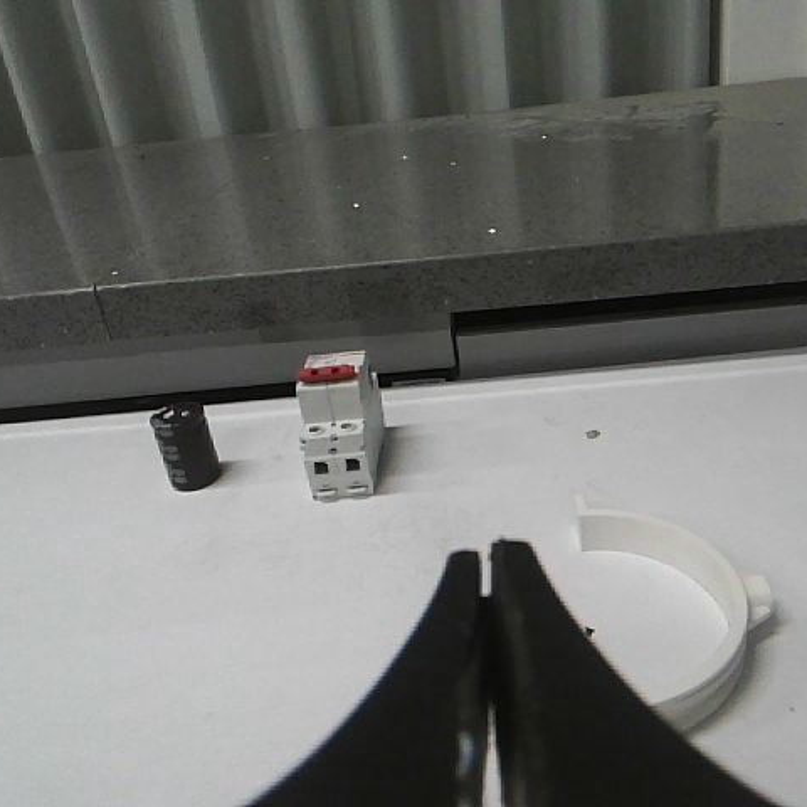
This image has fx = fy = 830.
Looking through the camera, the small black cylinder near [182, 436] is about 47.8 centimetres away.
